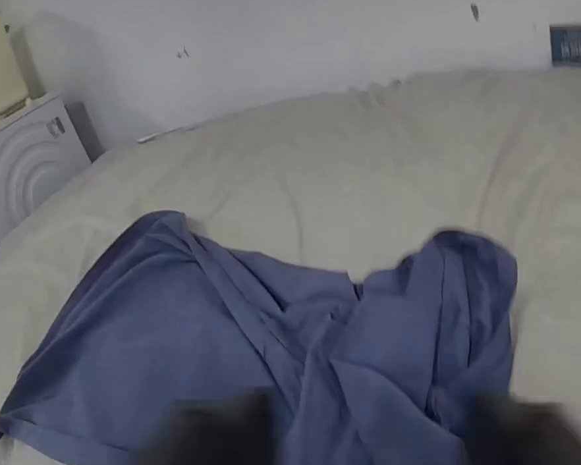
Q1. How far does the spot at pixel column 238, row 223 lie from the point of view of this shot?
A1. Around 0.598 m.

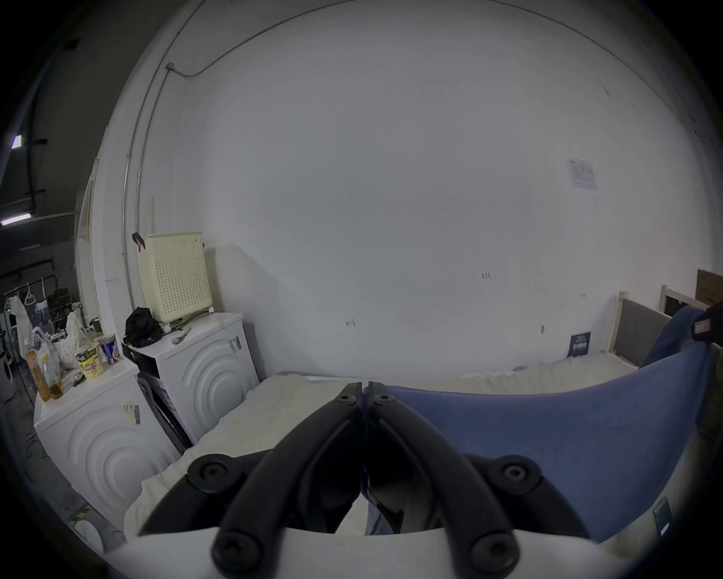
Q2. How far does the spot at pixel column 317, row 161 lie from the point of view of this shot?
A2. Around 0.918 m.

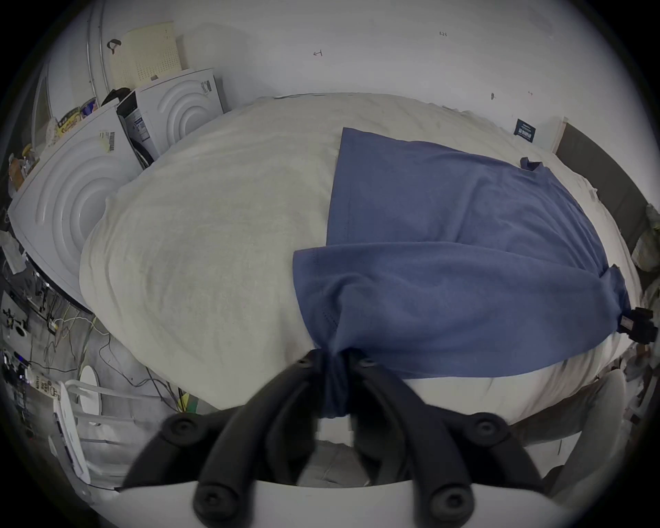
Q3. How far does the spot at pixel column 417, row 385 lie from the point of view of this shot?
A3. Around 0.112 m.

